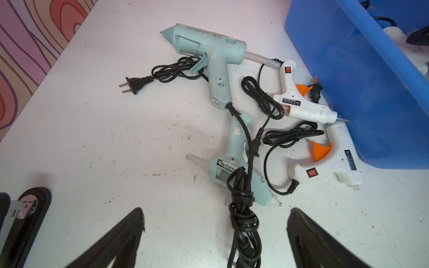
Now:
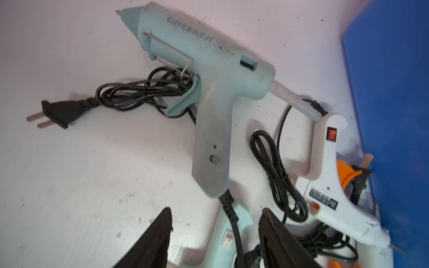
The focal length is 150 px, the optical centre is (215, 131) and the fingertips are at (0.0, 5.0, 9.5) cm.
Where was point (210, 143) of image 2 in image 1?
[217, 77]
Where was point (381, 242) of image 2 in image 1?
[332, 116]
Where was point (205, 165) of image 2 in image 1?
[217, 87]
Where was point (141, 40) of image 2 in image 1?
[174, 41]
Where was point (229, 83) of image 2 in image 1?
[222, 51]
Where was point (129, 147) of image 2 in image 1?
[170, 100]
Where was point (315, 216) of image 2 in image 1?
[290, 113]
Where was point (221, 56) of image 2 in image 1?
[216, 39]
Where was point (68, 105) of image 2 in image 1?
[138, 79]
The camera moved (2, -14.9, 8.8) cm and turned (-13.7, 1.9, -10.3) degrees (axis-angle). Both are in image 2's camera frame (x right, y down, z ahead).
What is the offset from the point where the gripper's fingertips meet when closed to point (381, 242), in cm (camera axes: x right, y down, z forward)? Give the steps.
Match in image 1: (332, 116)
Lens distortion: small
With the camera's turn undone = (332, 116) rotated by (13.7, -1.9, 10.3) degrees = (332, 101)
Shift in y = 101 - 242 = -141 px
Pixels from centre = 101 - 131 = -30 px
Depth = (focal length * move down - pixels from centre * move ahead) / shift = (150 * (-14.9) - (-30) * 8.8) / (-141) = (-2235 - (-264)) / (-141) = -1971 / (-141) = 14.0 cm
Right of the camera: about 15.5 cm
Down from the camera: about 9.8 cm
Offset = (right, down, depth) - fingertips = (15.5, 9.8, 14.0) - (0.0, 5.0, 9.5) = (15.5, 4.8, 4.5) cm
If I closed now, would that point be between the fingertips? no
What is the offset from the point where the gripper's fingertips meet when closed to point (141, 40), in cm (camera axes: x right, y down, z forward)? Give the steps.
Match in image 1: (174, 41)
Lens distortion: small, but non-square pixels can throw off triangulation
Depth: about 14.2 cm
Right of the camera: about -7.0 cm
Down from the camera: about -8.1 cm
Offset = (right, down, depth) - fingertips = (-7.0, -8.1, 14.2) - (0.0, 5.0, 9.5) = (-7.0, -13.1, 4.7) cm
If I closed now, would that point be between the fingertips? no
